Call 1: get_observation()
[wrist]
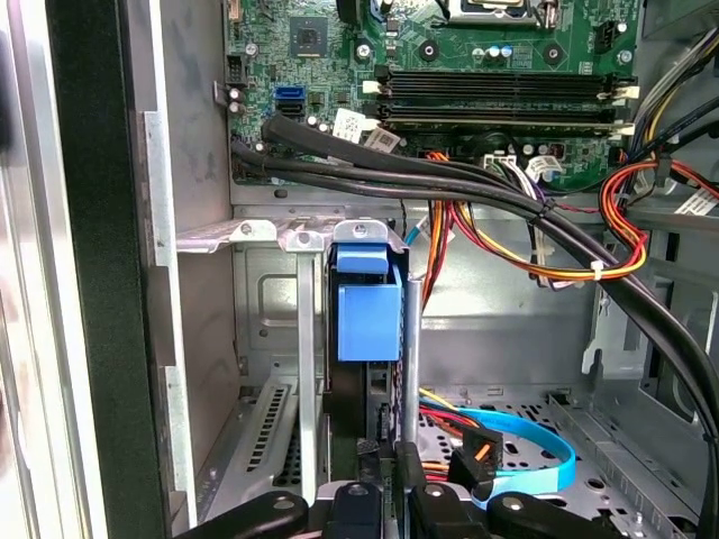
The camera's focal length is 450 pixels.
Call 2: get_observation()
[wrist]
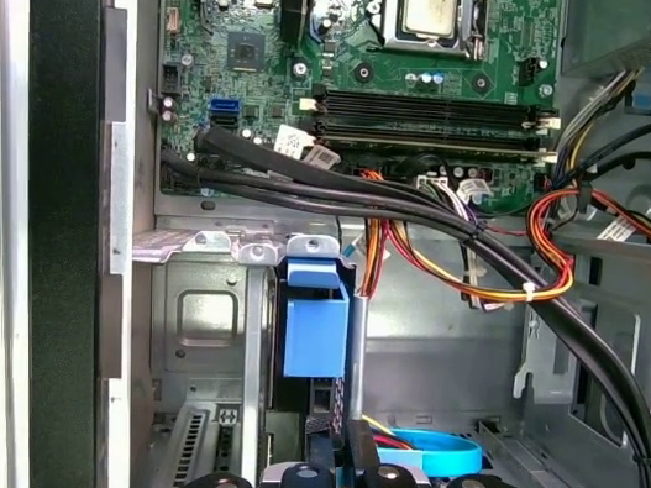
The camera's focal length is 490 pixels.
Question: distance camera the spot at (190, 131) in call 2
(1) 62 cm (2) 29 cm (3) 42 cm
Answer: 2

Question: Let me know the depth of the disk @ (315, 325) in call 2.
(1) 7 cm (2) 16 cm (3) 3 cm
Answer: 2

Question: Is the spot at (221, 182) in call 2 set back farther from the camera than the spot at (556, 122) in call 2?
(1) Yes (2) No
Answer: 2

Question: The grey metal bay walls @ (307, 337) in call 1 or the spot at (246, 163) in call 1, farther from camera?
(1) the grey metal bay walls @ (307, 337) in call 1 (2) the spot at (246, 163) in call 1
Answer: 2

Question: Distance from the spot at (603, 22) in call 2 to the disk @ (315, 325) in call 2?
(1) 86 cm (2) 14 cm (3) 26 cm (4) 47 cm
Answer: 3

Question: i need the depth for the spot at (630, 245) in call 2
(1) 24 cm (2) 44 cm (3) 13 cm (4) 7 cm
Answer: 1

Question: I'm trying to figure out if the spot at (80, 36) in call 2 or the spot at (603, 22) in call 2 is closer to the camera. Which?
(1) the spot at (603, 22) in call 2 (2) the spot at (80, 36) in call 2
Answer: 2

